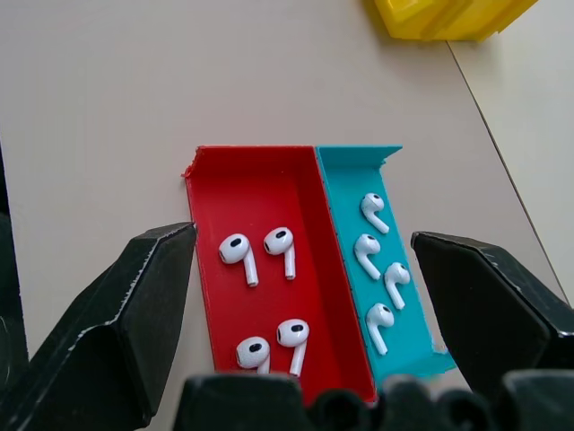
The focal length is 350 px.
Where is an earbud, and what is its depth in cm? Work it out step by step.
Pixel: (293, 329)
Endpoints: (293, 319), (293, 373)
Size in pixels = 373 − 319 = 54 px
Real size ≈ 2.8 cm
Distance from the camera = focal length × real size ÷ size in pixels = 350 × 2.8 ÷ 54 = 18.1 cm
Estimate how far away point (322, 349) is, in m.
0.202
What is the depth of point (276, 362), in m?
0.191
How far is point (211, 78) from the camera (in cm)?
24.1
